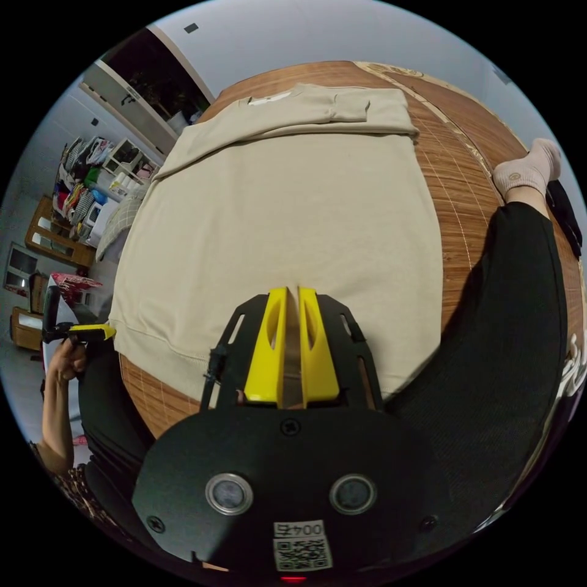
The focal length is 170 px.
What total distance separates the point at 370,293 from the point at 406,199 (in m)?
0.124

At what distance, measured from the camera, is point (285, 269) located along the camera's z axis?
7.05 inches

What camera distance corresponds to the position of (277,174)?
20.8cm

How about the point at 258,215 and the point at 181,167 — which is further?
the point at 181,167

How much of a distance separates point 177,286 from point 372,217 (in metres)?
0.271

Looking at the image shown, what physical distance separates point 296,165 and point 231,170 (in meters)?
0.120

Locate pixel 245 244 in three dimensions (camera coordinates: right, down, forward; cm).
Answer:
(-6.2, -6.6, 20.0)

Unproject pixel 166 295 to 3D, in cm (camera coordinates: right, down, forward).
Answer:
(-19.5, -0.4, 21.6)

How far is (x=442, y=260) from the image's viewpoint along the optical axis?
0.139 m

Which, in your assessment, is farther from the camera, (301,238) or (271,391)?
(301,238)

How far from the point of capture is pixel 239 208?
0.215 metres

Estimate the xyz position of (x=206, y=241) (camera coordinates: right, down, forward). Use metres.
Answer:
(-0.127, -0.080, 0.218)

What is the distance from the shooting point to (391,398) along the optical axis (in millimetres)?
135

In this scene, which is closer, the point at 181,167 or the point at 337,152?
the point at 337,152

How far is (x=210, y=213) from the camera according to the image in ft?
0.751

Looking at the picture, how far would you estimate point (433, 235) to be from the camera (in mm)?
142

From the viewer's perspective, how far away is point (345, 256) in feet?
0.542

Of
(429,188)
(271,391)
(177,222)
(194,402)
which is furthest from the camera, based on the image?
(177,222)

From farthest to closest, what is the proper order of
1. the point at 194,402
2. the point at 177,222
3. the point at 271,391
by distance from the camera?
the point at 177,222 → the point at 194,402 → the point at 271,391

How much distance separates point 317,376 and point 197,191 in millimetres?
350

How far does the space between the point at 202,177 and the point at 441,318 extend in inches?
17.07

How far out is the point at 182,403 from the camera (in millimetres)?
192

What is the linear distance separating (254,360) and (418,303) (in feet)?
0.513
